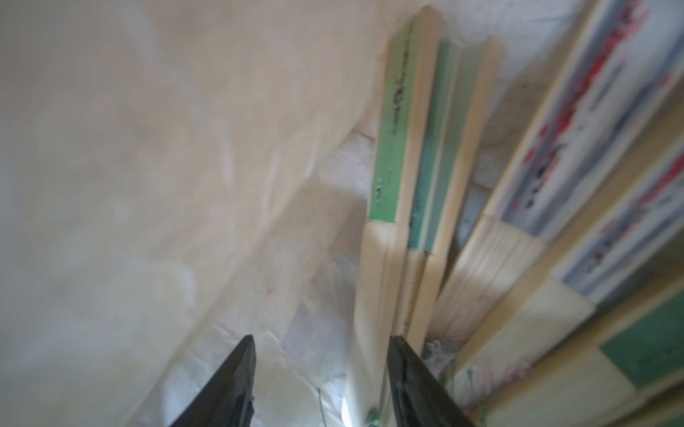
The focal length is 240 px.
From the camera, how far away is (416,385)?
0.068 metres

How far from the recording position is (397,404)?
0.279 feet

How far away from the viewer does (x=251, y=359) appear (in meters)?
0.089

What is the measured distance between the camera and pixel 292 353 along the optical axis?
0.174m

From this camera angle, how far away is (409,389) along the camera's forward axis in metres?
0.074

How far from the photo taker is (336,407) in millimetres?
154

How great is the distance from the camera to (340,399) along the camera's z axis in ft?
0.506

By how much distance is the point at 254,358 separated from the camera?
9.4 cm

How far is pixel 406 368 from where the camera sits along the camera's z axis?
7.6cm
